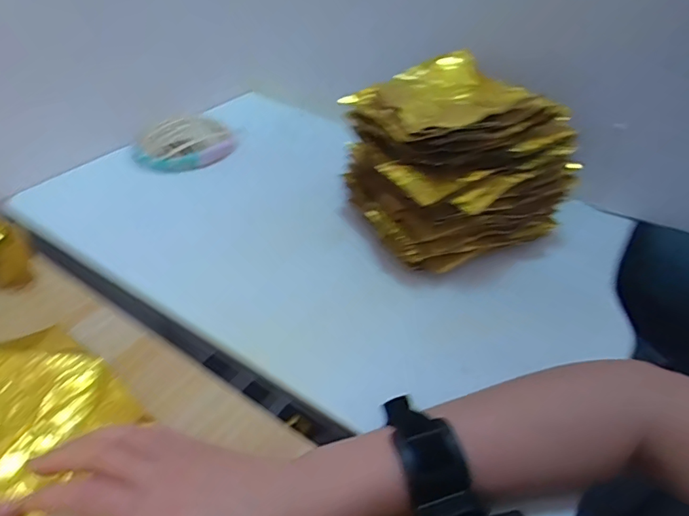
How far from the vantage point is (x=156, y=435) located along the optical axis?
11.48 inches

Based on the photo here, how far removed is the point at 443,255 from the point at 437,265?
0.52 inches

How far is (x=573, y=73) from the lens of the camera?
0.346 metres

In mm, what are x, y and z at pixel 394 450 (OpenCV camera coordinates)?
(28, 108, 283)

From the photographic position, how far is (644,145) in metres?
0.391

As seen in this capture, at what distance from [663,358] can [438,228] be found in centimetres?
47.2

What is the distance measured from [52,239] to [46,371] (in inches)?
7.02

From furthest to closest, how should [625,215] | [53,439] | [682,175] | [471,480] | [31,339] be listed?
[625,215], [682,175], [31,339], [53,439], [471,480]

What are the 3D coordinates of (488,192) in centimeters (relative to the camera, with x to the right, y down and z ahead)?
(11.7, -5.3, 41.1)

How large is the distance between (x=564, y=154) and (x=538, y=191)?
0.037 m

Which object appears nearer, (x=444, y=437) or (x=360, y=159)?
(x=444, y=437)

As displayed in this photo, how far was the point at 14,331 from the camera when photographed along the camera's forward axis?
426 mm

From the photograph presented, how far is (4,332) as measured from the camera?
0.424 m

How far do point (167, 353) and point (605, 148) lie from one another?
39.7cm

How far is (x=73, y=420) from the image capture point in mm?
336

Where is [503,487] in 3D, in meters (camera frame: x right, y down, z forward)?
(0.089, 0.128, 0.282)

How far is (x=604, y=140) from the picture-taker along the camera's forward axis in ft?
1.361

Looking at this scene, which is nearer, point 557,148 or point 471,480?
point 471,480

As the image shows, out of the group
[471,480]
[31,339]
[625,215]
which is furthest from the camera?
[625,215]

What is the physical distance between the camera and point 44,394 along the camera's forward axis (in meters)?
0.345

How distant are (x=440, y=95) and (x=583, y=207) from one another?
0.668 feet

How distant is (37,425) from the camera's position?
330 mm
